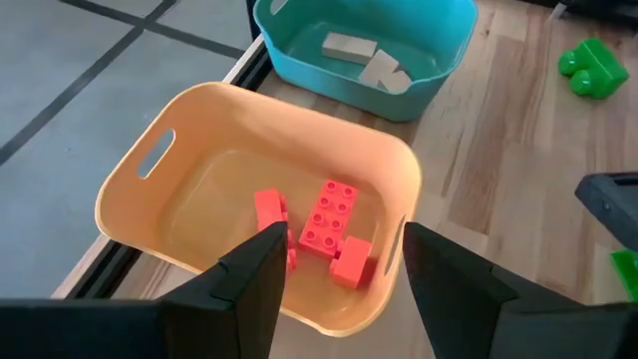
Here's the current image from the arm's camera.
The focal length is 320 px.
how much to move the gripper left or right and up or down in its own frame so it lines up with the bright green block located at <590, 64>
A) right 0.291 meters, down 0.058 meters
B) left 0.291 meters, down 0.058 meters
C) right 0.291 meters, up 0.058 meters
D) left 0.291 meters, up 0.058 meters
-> C
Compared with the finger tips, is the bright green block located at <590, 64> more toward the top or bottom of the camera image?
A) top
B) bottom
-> A
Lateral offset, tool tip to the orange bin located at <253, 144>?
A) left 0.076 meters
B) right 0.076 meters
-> A
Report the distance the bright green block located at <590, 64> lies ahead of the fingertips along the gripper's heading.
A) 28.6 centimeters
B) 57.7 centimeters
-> A
